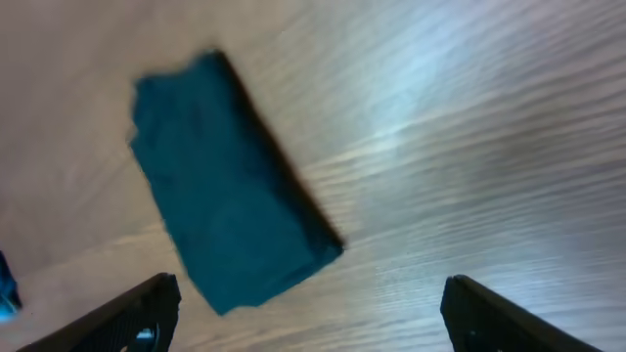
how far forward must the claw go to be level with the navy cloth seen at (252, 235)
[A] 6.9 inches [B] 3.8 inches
[A] 6.9 inches
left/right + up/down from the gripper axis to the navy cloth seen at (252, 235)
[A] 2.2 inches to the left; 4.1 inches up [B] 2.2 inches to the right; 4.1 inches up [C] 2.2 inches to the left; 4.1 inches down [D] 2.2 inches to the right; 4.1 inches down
[C] 2.2 inches to the left; 4.1 inches down
